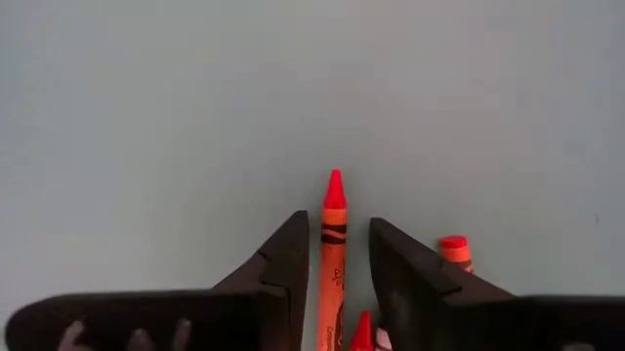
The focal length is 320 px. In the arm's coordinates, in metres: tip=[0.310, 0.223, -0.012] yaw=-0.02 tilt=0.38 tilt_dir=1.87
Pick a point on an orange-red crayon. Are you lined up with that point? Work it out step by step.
Orange-red crayon: pixel (333, 255)
Going straight down, the gripper lands at: (347, 231)
Offset right in the picture: about -0.004 m
Offset up in the picture: about -0.005 m
Picture right, in the arm's axes = (cos(yaw), sin(yaw)) = (cos(-0.02), sin(-0.02)) = (1.000, -0.020)
Picture up, in the arm's axes = (-sin(yaw), cos(yaw)) = (0.020, 1.000)
Move = offset right * picture right + offset up * picture up = -0.004 * (1.000, -0.020) + (-0.005) * (0.020, 1.000) = (-0.004, -0.005) m
Target = tip + move = (0.310, 0.223) + (-0.004, -0.005) = (0.306, 0.218) m
Length of the move = sqrt((-0.004)^2 + (-0.005)^2) = 0.006 m
Lined up (within 0.02 m)? 0.006 < 0.02, so yes
